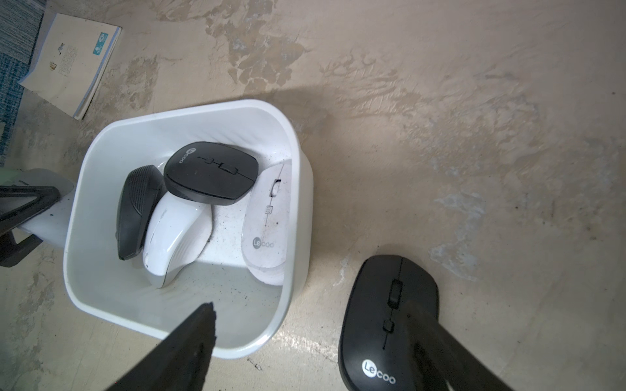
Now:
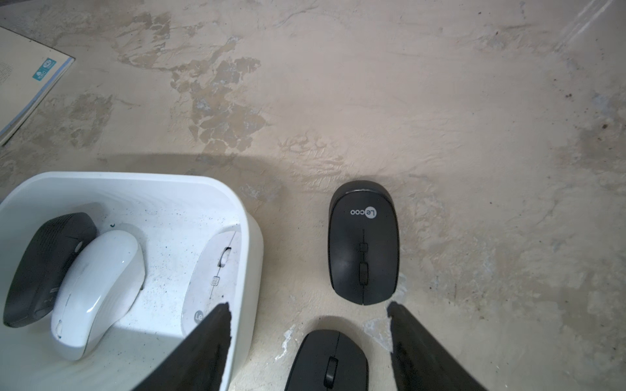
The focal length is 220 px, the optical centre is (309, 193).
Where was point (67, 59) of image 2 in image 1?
[115, 29]
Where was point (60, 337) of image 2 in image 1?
[147, 266]
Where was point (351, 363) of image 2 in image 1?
[418, 286]
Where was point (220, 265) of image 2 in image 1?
[272, 195]
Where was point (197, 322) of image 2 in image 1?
[255, 247]
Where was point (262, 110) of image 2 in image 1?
[299, 37]
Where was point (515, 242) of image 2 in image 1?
out of view
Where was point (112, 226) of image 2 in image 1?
hidden
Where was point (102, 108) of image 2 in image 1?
[150, 69]
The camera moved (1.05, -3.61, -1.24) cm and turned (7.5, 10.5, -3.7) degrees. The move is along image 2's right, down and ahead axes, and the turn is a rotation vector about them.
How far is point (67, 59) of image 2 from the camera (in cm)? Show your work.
Match in image 1: (115, 29)
Lens distortion: small, but non-square pixels can throw off triangulation
Depth by eye ≈ 35.9 cm
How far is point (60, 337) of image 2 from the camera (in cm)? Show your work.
Match in image 1: (147, 266)
Lens distortion: small, but non-square pixels can throw off triangulation
Depth by eye ≈ 20.0 cm
